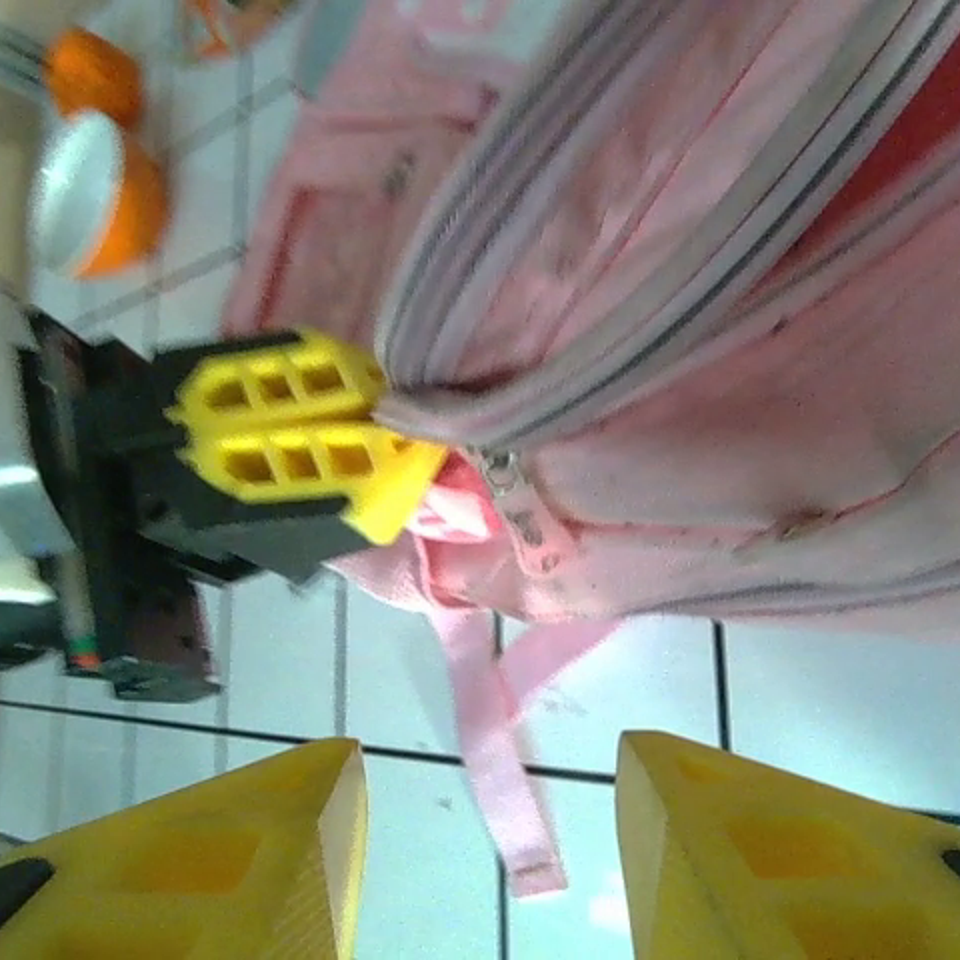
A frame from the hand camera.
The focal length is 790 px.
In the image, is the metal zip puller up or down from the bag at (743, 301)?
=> down
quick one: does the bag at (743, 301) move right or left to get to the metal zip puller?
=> left
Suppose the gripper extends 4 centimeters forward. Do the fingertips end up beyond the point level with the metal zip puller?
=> no
